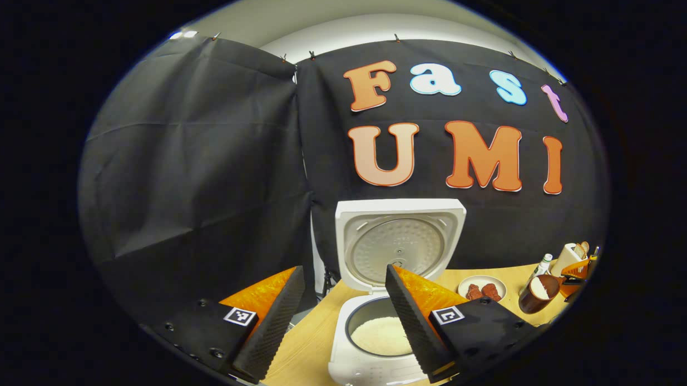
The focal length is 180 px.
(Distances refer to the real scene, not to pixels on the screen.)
Prompt: how far between pixel x=386, y=212 and pixel x=289, y=237
Round it.
Response: 30 inches

Prompt: What's the z-distance of pixel x=307, y=223 from the camera? Round it.
Response: 41 inches

Prompt: Measure how far pixel x=336, y=257 and pixel x=206, y=271 are from each other. Round it.
Response: 32 inches

Prompt: Work out whether pixel x=206, y=271 or pixel x=312, y=190 is the more distant one.
Response: Pixel x=312, y=190

Prompt: Tell me how far it is between pixel x=307, y=223 and pixel x=312, y=190. Round it.
Response: 9 inches

Prompt: Out of pixel x=336, y=257 and pixel x=289, y=237, which is closer in?
Response: Pixel x=289, y=237

Prompt: Which of pixel x=386, y=212 and pixel x=230, y=128 is the camera farther from?
Response: Pixel x=230, y=128

